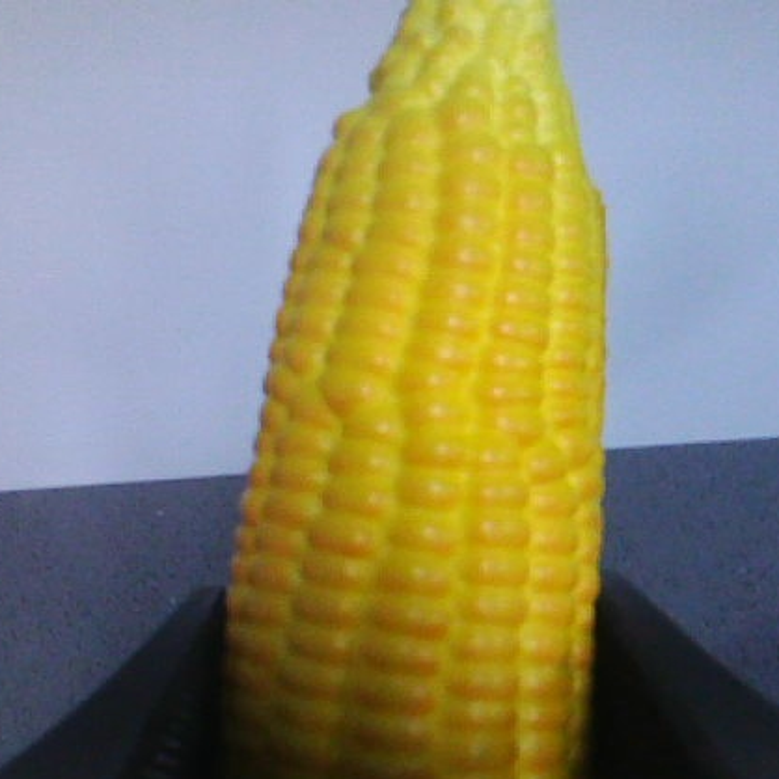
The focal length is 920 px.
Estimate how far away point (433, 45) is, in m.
0.112
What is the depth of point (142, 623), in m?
0.563
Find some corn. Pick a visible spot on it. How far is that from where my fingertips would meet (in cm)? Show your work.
Where the fingertips would meet: pixel (404, 640), depth ≈ 12.0 cm
Corn: pixel (409, 642), depth ≈ 9.4 cm
Forward = object depth − fingertip depth = 9.4 − 12.0 = -2.6 cm
Right of the fingertips ≈ 0.0 cm
Down from the fingertips ≈ -0.6 cm
Total distance = √(forward² + right² + down²) = √((-2.6)² + 0.0² + (-0.6)²) = 2.7 cm
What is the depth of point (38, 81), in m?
0.486
